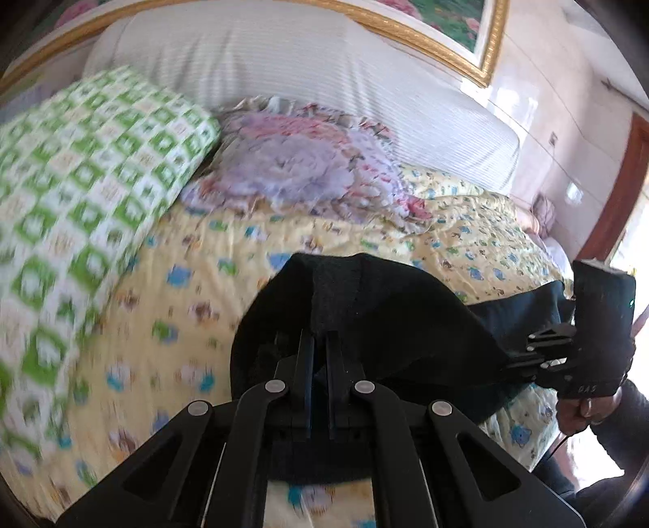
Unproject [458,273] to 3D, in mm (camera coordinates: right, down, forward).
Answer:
(247, 1, 393)

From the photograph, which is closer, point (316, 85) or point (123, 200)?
point (123, 200)

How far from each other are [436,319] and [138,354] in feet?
0.84

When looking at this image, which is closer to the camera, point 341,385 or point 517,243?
point 341,385

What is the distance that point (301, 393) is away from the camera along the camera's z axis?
76mm

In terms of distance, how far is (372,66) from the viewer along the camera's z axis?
425 millimetres

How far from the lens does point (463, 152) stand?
25.70 inches

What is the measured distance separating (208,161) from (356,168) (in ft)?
0.92

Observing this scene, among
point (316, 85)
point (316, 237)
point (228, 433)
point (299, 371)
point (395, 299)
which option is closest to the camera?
point (228, 433)

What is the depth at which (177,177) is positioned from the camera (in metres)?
0.31

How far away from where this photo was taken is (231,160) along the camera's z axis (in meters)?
0.38

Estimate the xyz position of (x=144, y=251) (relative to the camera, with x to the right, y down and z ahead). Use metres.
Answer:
(-0.223, -0.027, 0.262)

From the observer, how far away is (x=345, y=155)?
430 mm

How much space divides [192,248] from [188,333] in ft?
0.40

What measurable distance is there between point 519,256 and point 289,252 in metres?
0.59

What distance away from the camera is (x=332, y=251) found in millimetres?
352

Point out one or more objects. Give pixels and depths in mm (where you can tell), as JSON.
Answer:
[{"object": "yellow cartoon-print quilted bedspread", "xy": [203, 284], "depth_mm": 257}, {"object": "green checked pillow", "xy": [81, 183]}]

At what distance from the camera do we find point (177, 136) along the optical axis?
0.30 metres
